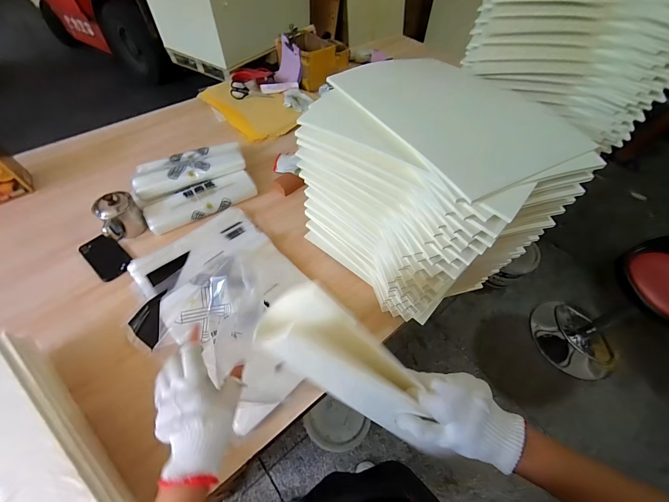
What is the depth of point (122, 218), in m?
0.702
